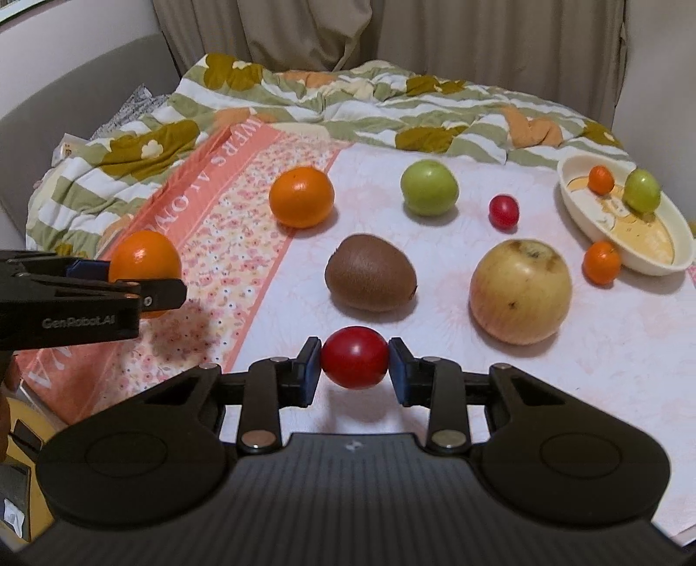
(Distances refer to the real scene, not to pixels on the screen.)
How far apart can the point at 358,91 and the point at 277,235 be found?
901 millimetres

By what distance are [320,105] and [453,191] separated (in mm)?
783

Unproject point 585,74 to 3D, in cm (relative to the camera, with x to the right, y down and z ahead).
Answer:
(104.3, -86.2, 96.7)

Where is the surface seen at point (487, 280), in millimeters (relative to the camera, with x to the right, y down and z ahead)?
(85, 8, 190)

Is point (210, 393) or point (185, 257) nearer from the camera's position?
point (210, 393)

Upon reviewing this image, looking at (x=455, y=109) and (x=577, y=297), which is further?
(x=455, y=109)

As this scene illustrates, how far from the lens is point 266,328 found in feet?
0.747

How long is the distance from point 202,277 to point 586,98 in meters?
1.641

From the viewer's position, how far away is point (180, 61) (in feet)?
4.082

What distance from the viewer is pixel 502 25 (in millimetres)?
944

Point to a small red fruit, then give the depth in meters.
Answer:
(355, 364), 0.127 meters

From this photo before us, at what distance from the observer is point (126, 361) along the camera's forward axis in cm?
21.0

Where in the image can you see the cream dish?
[653,261]

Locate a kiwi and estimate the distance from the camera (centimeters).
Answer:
[370,272], 21.1 centimeters

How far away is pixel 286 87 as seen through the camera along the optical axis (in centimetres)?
93.6

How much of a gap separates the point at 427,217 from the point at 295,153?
0.661 feet

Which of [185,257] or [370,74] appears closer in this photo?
[185,257]

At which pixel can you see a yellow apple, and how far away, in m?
(520, 291), 0.173 m

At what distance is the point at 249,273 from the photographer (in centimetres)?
26.4

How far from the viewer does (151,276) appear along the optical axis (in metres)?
0.170

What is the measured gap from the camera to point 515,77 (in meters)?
1.121
